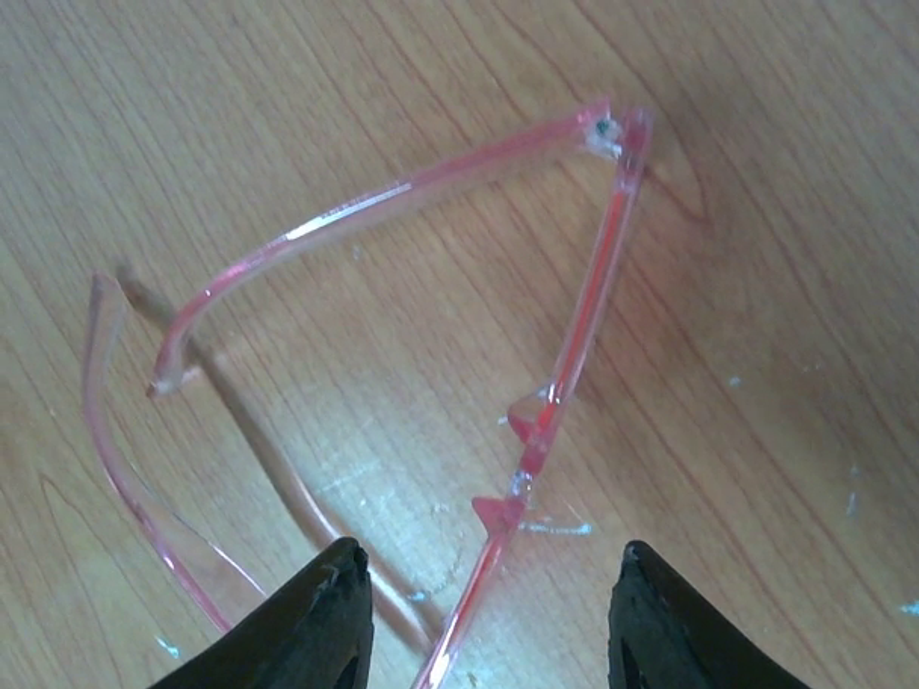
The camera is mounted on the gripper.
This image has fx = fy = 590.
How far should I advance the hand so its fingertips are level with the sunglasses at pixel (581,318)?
62 mm
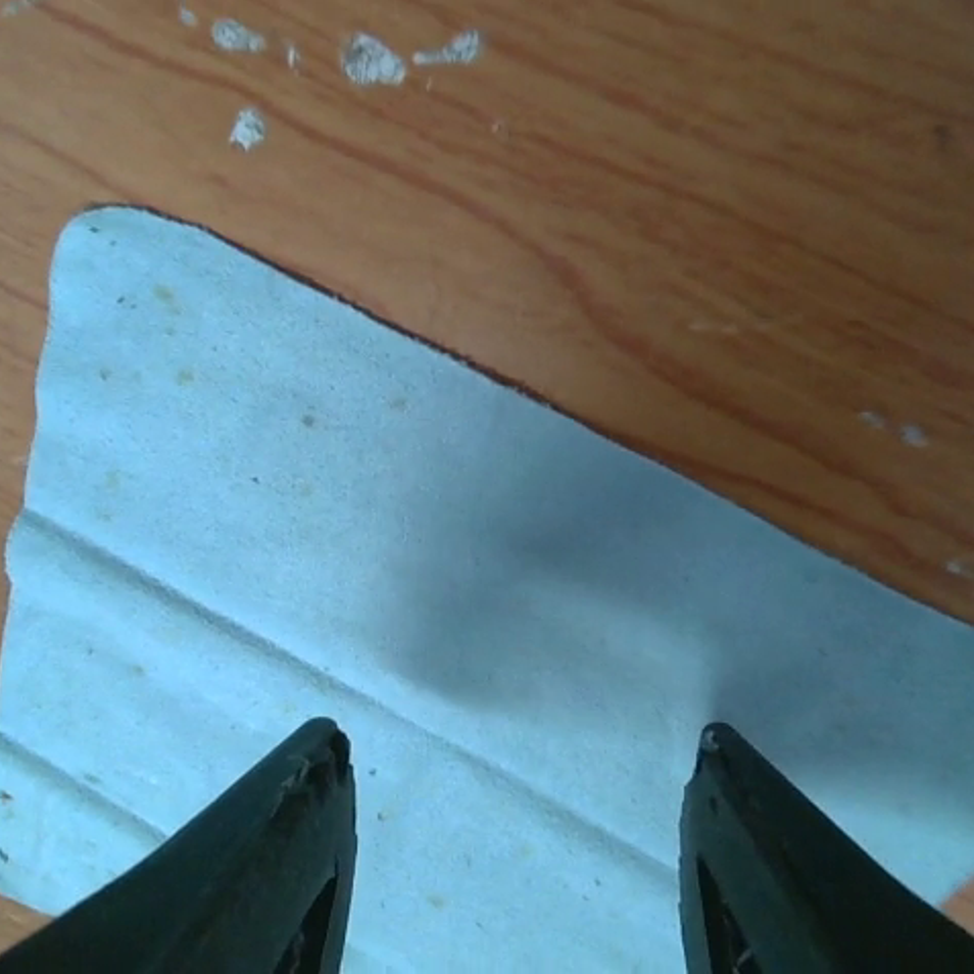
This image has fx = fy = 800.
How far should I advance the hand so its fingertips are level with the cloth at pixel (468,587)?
14 mm
